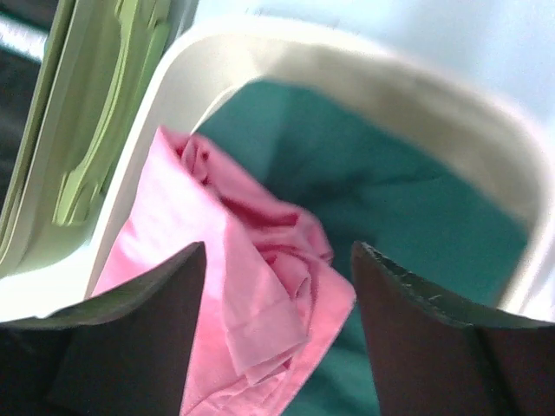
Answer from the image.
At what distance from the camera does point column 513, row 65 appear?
~24.0 cm
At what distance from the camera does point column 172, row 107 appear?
~26.6 cm
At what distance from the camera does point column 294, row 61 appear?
~23.6 cm
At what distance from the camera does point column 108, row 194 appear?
~26.7 cm
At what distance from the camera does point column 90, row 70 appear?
~25.5 cm
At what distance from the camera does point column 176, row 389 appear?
~10.6 cm
